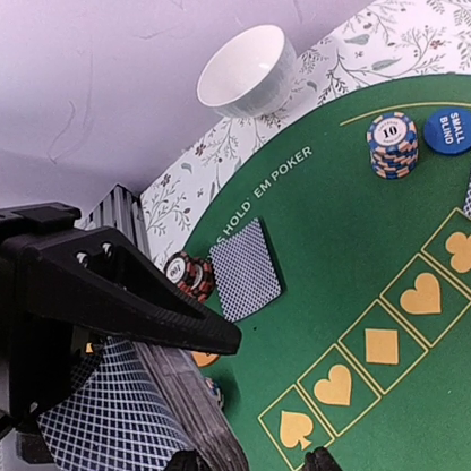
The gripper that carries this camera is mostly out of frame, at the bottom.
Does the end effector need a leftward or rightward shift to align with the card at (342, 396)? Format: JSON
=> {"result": "right"}
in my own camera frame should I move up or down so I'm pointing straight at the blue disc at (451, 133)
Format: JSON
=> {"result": "up"}
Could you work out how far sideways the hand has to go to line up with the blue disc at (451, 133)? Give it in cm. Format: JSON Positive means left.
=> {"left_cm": -16.4}
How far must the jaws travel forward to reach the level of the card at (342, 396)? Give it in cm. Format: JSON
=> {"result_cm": 13.4}
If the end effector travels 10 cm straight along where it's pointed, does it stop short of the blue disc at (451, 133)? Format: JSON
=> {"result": true}
